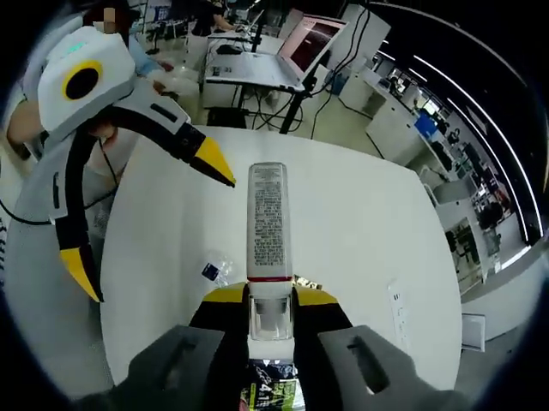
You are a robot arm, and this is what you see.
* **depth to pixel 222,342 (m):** 0.051
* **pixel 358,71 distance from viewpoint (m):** 2.361
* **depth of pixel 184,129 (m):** 0.124
